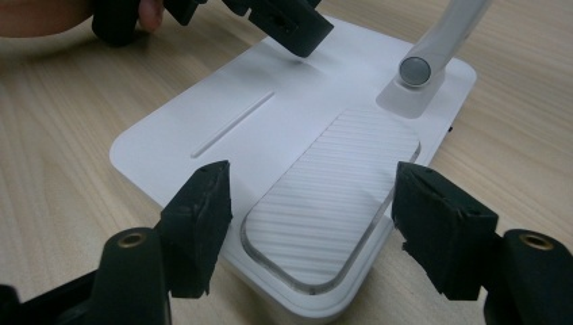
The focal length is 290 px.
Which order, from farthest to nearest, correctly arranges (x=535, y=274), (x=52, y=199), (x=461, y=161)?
(x=461, y=161) → (x=52, y=199) → (x=535, y=274)

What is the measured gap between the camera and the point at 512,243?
6.0 centimetres

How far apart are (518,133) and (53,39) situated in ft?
0.994

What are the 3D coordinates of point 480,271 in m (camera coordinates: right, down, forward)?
(0.045, 0.025, 0.067)

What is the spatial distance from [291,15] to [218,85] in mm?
53

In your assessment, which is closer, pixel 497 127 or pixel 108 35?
pixel 497 127

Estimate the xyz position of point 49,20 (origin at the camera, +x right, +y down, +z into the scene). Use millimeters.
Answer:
(-144, -86, 177)

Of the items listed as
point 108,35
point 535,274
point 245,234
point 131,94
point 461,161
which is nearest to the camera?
point 535,274

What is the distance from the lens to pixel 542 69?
200 mm

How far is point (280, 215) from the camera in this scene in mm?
112

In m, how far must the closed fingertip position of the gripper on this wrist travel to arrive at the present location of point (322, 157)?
0.019

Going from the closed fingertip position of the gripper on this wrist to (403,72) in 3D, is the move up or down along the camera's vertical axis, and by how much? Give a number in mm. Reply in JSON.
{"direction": "up", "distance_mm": 47}

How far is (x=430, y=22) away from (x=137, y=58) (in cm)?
22.3

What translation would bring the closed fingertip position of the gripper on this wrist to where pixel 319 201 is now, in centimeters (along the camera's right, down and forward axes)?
(0.4, 0.9, 0.3)

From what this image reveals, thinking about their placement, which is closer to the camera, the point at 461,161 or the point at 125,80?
the point at 461,161

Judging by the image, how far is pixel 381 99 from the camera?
0.147 m

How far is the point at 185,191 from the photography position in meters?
0.075

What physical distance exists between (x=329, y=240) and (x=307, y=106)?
7.2 cm

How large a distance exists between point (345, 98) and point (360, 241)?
78 millimetres

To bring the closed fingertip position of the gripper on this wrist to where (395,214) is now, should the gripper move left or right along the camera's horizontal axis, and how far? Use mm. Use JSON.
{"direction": "right", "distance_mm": 31}

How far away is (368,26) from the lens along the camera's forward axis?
0.228m

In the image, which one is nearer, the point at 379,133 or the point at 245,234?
the point at 245,234

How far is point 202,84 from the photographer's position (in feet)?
0.527

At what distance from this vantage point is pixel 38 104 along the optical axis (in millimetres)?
165

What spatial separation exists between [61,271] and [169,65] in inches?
5.17

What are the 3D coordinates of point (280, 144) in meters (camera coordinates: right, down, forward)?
(-0.003, -0.008, 0.135)

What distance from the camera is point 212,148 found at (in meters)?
0.134
